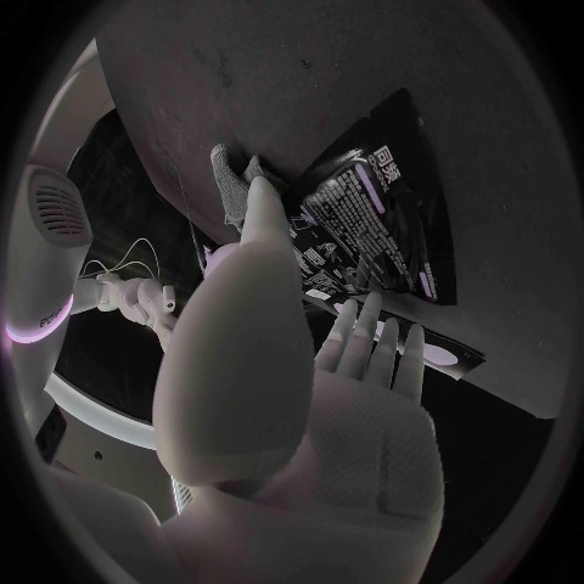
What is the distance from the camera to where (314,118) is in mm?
69

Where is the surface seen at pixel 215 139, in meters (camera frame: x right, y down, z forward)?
(-0.071, -0.111, 0.116)

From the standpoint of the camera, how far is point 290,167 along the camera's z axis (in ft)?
0.356

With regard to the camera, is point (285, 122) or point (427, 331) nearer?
point (285, 122)

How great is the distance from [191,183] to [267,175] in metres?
0.214

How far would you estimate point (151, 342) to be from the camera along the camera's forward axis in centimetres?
106.3

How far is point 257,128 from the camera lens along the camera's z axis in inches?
3.59

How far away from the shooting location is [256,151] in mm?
110

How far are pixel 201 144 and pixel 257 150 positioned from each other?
80mm

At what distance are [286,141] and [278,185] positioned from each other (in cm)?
3.1

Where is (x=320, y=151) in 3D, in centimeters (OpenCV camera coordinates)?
(1.6, -6.8, 8.6)

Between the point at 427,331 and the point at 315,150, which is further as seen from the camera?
the point at 427,331

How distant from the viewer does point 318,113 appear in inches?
2.59

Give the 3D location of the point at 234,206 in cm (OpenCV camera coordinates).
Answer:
(-5.2, -6.0, 13.0)

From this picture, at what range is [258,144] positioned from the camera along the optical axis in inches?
4.04

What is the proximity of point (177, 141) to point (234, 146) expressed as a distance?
0.110 metres

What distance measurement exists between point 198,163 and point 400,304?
0.935 feet

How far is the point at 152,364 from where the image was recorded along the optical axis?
108.4cm

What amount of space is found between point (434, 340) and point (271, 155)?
25.6 cm

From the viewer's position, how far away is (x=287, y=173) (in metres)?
0.115
